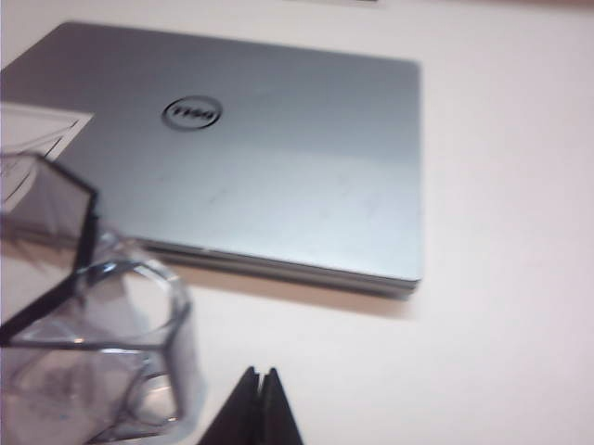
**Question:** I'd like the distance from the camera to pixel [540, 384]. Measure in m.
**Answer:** Roughly 0.203 m

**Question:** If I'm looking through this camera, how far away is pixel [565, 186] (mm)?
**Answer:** Roughly 296 mm

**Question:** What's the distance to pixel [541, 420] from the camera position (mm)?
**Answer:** Roughly 192 mm

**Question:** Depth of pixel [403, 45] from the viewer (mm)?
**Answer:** Roughly 426 mm

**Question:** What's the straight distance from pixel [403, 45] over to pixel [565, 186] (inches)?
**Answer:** Roughly 8.5 in

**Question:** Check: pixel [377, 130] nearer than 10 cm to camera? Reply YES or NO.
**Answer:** NO

